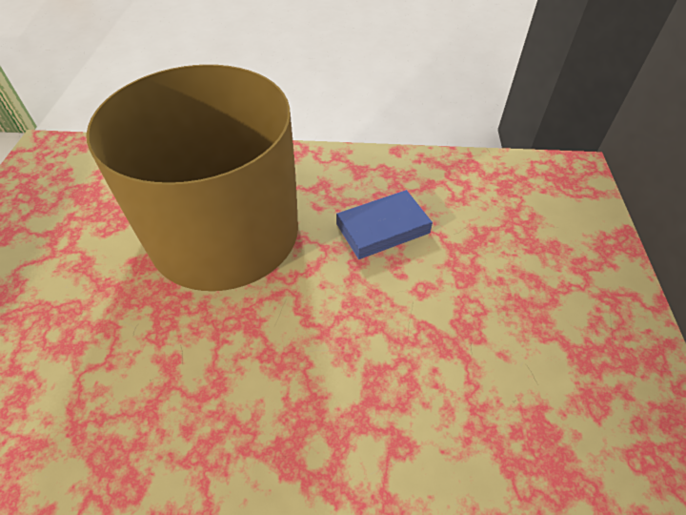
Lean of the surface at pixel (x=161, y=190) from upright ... 0°
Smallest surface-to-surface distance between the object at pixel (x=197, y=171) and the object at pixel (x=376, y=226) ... 4.7 cm
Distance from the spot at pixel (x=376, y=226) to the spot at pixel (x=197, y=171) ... 24.8 cm
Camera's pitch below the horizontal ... 51°
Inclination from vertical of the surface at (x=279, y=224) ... 2°
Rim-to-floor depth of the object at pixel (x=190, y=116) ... 16.2 cm
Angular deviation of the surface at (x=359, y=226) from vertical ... 90°
